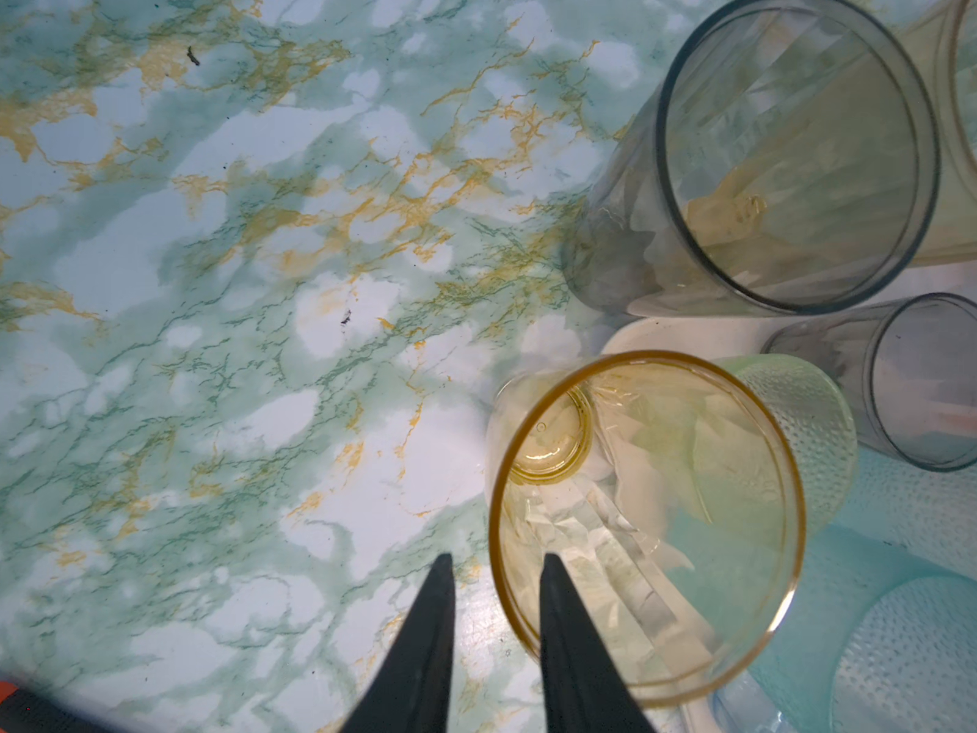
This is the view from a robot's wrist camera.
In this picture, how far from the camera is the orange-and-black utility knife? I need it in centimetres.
20.0 centimetres

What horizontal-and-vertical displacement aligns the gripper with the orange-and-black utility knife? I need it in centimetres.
23.5 centimetres left and 15.1 centimetres down

